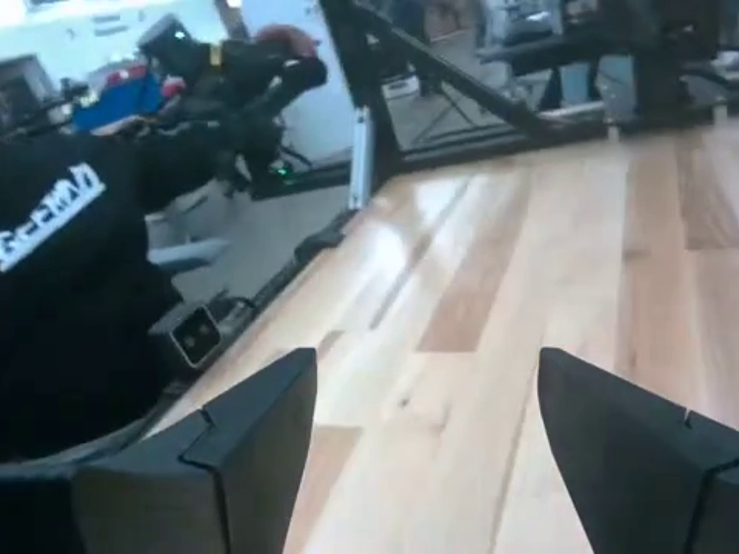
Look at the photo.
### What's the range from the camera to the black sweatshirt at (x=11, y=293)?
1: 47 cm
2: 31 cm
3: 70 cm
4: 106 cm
1

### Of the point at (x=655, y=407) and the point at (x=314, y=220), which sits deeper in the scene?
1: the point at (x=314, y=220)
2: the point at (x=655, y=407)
1

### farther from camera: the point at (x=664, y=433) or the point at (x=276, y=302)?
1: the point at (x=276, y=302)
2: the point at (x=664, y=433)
1

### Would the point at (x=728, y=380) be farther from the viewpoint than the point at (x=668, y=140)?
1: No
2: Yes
1

